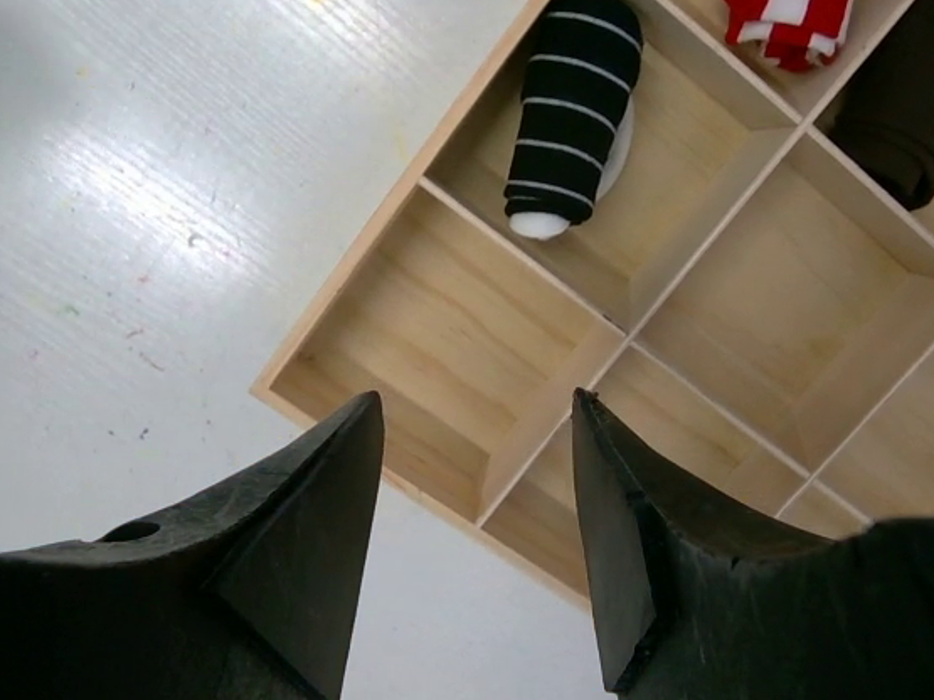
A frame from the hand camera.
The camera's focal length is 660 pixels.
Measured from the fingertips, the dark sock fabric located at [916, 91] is twenty-three centimetres away.
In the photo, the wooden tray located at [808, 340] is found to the right of the gripper.
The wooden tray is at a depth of thirty-three centimetres.
